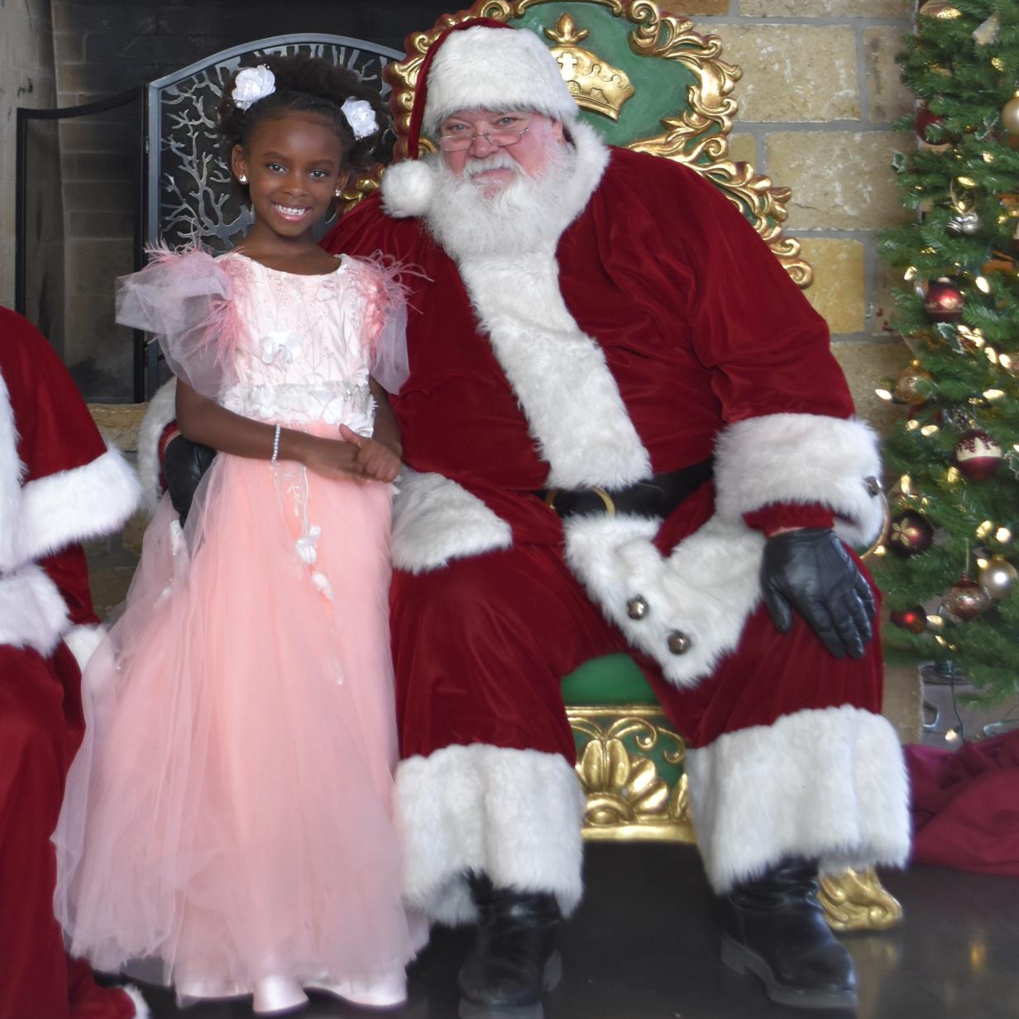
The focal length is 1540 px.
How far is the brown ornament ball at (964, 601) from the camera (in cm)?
341.0
